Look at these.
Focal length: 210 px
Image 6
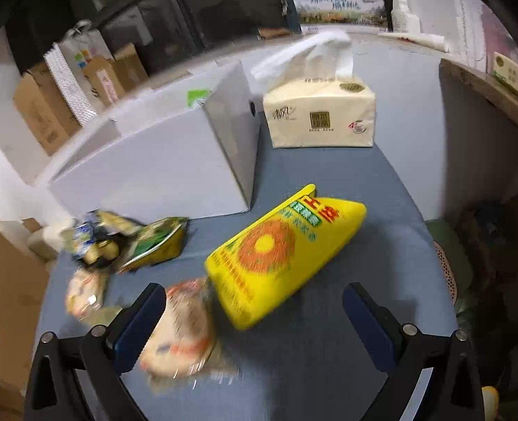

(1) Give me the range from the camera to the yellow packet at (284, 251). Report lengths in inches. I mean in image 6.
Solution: roughly 6 inches
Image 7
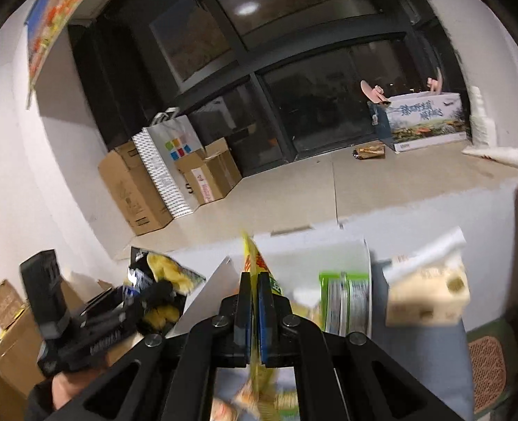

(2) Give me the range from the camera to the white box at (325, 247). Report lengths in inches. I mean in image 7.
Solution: roughly 14 inches
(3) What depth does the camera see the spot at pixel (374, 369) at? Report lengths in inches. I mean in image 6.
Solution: roughly 4 inches
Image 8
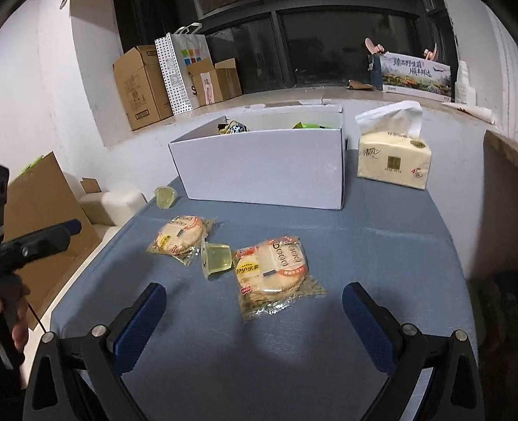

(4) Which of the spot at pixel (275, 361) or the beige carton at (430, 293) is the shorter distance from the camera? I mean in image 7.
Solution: the spot at pixel (275, 361)
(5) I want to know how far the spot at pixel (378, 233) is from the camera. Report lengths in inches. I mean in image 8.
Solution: roughly 10 inches
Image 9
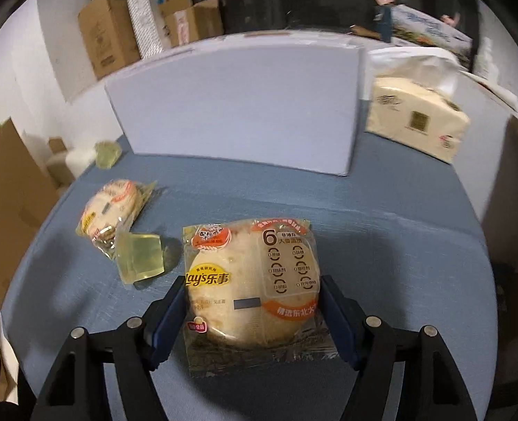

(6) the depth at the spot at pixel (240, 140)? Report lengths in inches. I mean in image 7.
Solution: roughly 38 inches
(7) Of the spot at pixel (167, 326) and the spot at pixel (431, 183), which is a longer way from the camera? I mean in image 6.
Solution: the spot at pixel (431, 183)
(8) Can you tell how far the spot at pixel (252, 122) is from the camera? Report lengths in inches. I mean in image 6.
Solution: roughly 11 inches
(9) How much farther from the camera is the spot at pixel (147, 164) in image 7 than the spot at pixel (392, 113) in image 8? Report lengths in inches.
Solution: 19 inches
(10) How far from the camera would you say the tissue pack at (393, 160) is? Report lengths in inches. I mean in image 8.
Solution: roughly 12 inches
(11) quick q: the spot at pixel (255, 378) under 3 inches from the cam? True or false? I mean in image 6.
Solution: false
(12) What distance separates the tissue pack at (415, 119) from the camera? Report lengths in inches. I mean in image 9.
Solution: roughly 7 inches
